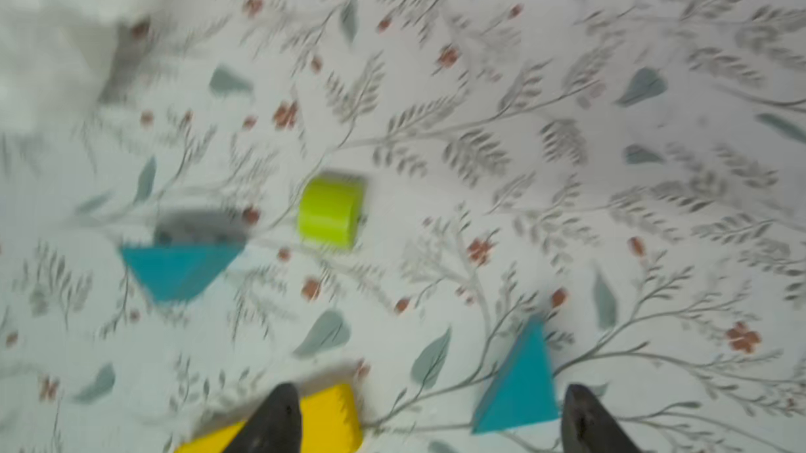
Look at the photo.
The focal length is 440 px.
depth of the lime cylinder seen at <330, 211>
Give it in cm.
approx. 24.1 centimetres
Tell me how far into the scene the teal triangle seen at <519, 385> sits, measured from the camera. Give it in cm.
approx. 20.3 centimetres
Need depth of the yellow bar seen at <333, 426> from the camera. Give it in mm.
approx. 216 millimetres
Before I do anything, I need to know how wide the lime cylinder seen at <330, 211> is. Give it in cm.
approx. 3.4 centimetres
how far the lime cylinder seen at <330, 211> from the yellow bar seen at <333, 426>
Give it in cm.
approx. 9.9 centimetres
